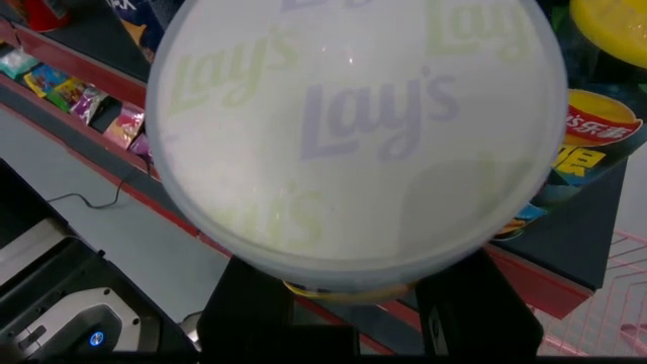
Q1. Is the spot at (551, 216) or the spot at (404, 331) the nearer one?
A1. spot at (551, 216)

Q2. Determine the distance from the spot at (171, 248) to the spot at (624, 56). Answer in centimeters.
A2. 137.9

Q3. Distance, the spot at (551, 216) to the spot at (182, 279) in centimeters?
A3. 121.7

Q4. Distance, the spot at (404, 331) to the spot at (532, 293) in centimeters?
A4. 78.2

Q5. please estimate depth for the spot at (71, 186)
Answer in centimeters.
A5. 147.8

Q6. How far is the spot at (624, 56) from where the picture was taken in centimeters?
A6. 13.6

